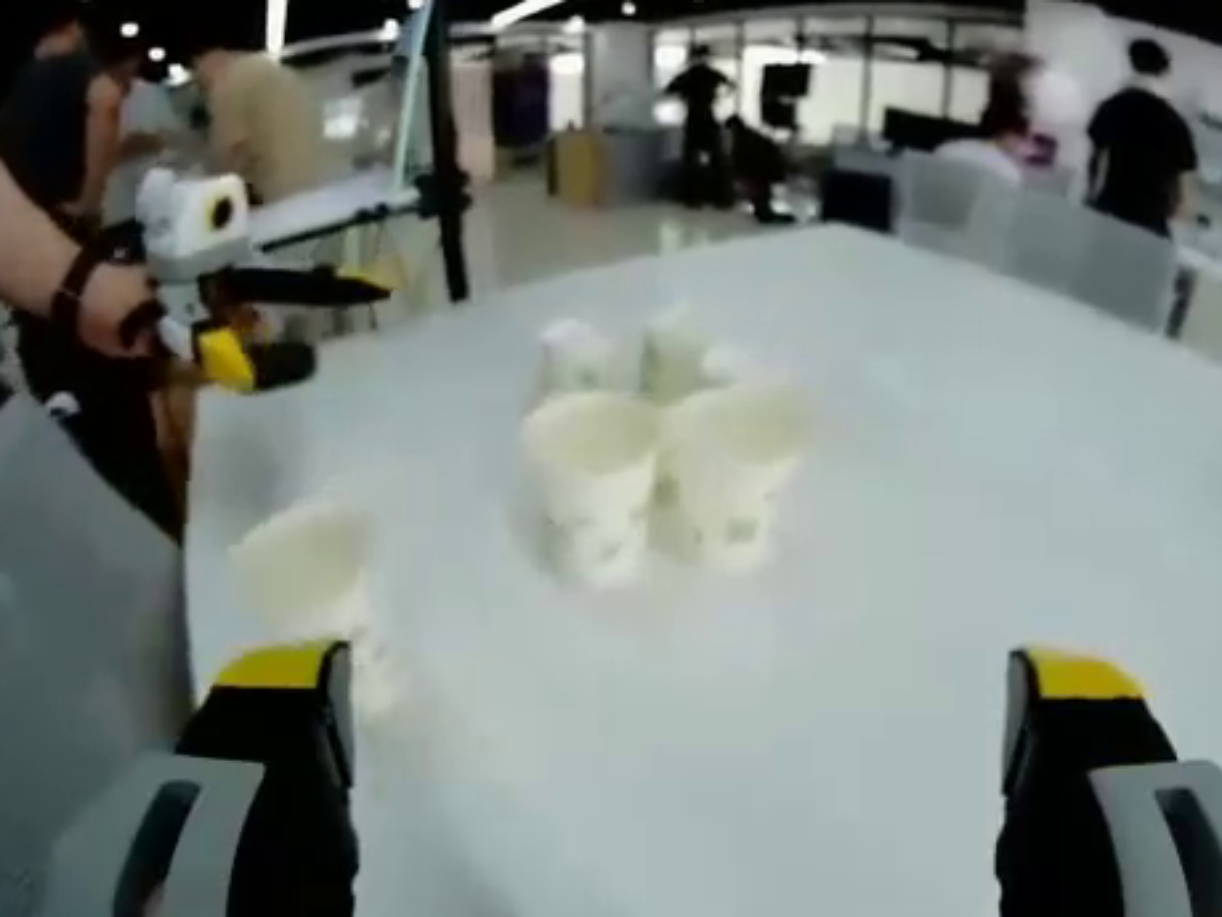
To pick up the white paper cup at (588, 442), how wide is it across?
(A) 1 centimeter
(B) 2 centimeters
(C) 6 centimeters
(D) 3 centimeters
-> C
Let me know the length of the white paper cup at (588, 442).
(A) 18 centimeters
(B) 11 centimeters
-> B
